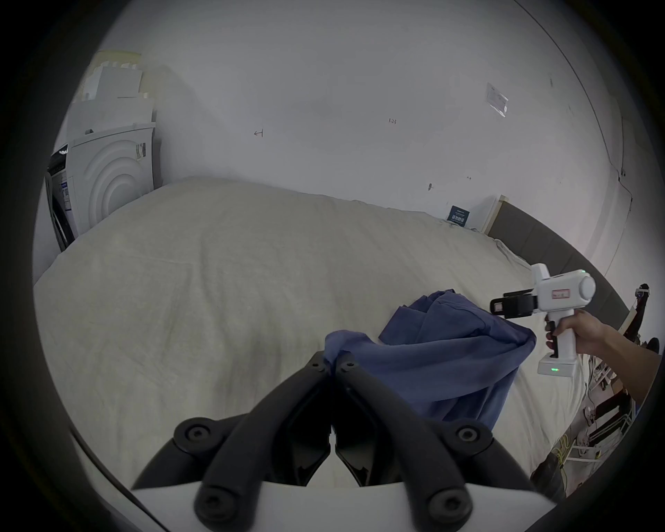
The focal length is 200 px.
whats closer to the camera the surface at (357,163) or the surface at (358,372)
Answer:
surface at (358,372)
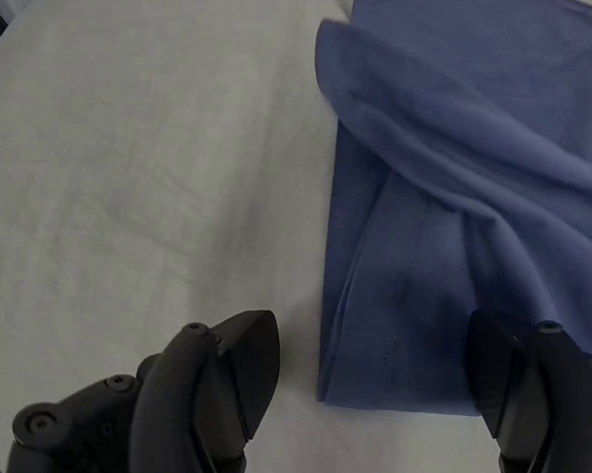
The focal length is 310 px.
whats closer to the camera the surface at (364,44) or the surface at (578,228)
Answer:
surface at (578,228)
